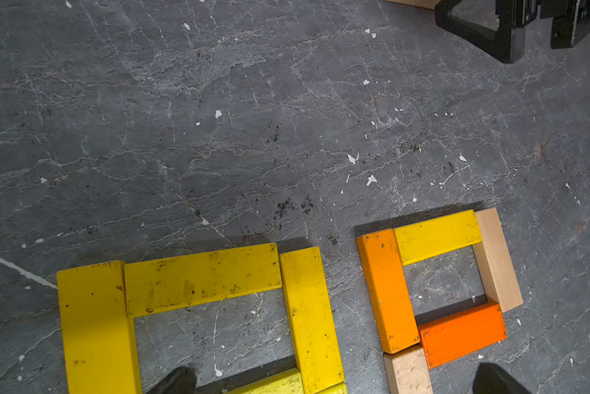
Should the hand be moved left or right to match up with the orange bar at (467, 330)?
=> right
How far back from the lens is the orange bar at (467, 330)? Measure in centimetres.
=> about 25.0 cm
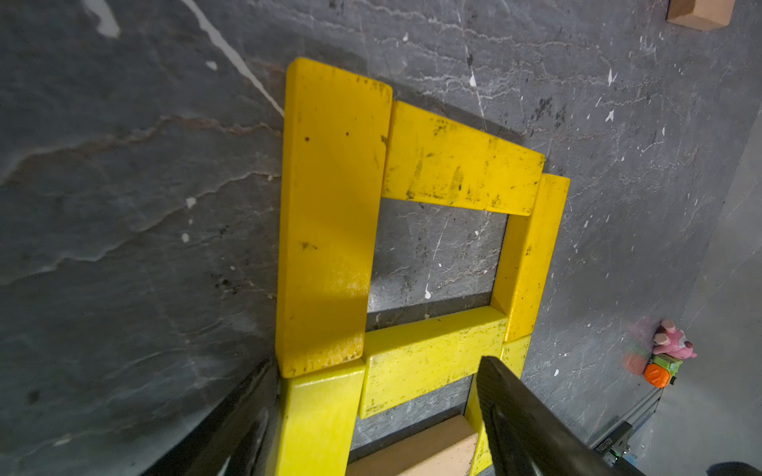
Should the hand be moved left or right to match up with the yellow block at (337, 103)?
=> left
How far back from the lens is the yellow block at (337, 103)? Measure in centimetres.
=> about 7.5 cm
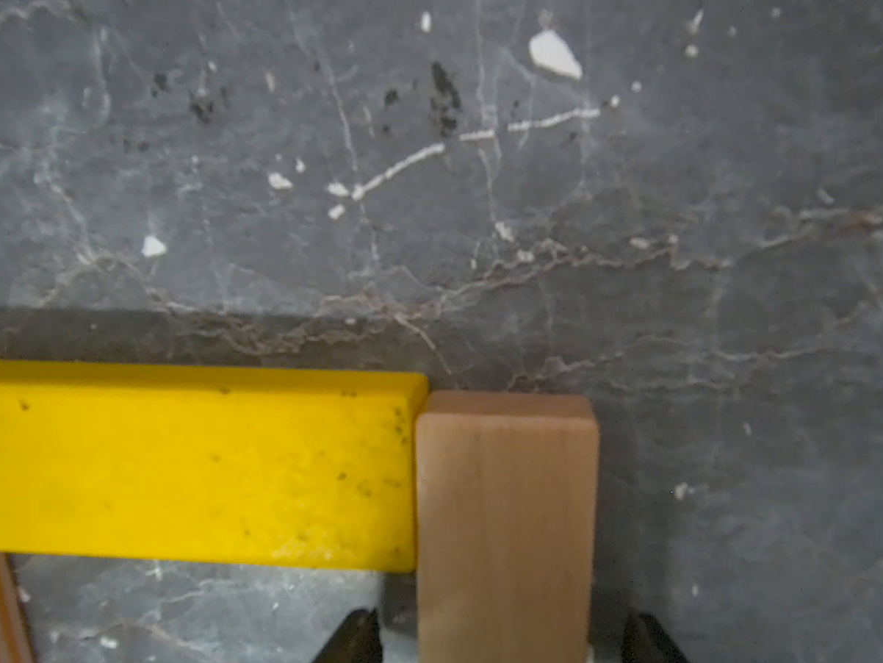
Should the hand be moved left or right to match up with the yellow block at (56, 458)?
=> left
How far back from the lens is the yellow block at (56, 458)? Measure in centimetres.
=> about 8.2 cm
